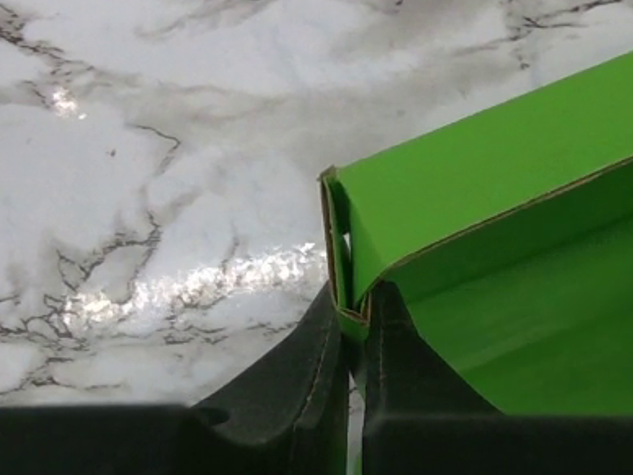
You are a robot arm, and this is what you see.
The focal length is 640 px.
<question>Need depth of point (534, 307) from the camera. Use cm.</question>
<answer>The camera is 17.3 cm from point (534, 307).</answer>
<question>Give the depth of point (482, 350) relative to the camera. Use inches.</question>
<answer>Approximately 6.8 in.</answer>
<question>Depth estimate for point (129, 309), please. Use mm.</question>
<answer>I'd say 192 mm.</answer>
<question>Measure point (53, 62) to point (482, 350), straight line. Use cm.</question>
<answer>I'd say 15.5 cm.</answer>
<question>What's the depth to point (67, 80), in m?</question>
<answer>Point (67, 80) sits about 0.203 m away.</answer>
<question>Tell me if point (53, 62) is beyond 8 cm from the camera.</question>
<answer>Yes.</answer>
